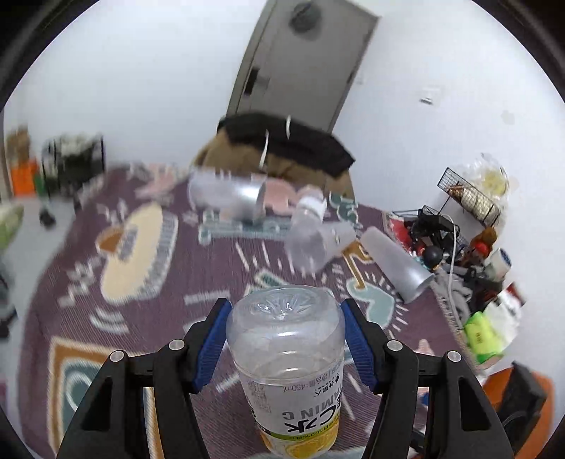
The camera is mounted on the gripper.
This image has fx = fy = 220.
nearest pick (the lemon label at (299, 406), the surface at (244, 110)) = the lemon label at (299, 406)
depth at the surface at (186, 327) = 23 centimetres
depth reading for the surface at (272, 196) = 52 centimetres
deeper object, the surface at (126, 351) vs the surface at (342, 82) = the surface at (342, 82)
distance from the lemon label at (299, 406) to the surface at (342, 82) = 198 centimetres
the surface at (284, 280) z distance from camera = 35 centimetres
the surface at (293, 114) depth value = 153 centimetres
